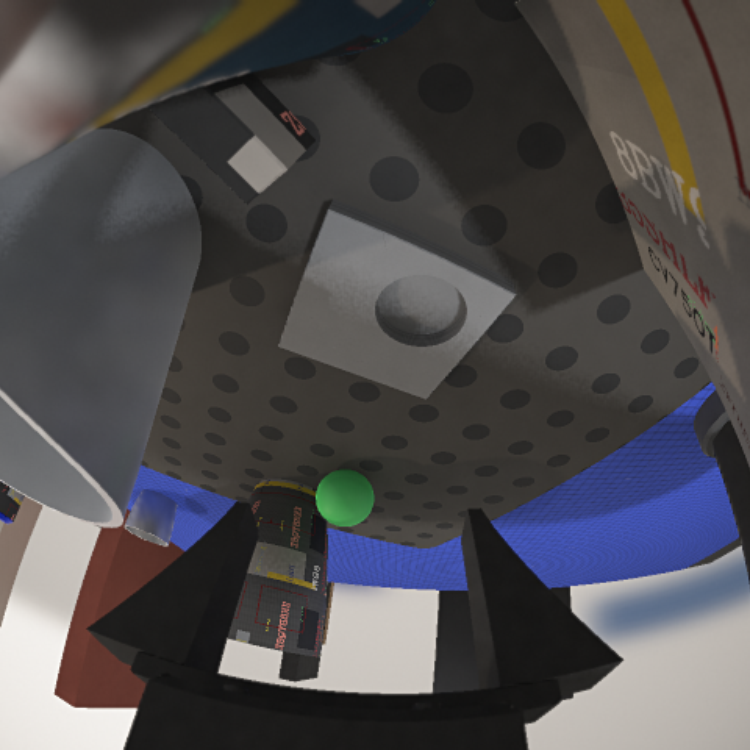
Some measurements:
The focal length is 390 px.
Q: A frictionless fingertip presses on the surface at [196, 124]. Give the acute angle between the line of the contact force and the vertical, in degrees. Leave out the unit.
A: 0
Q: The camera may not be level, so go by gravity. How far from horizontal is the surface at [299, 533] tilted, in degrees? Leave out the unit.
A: 82
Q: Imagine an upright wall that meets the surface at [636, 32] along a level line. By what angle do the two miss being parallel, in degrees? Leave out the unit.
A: 0
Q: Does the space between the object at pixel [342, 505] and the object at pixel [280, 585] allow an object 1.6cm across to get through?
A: yes
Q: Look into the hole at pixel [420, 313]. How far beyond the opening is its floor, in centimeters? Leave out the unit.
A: 0.8
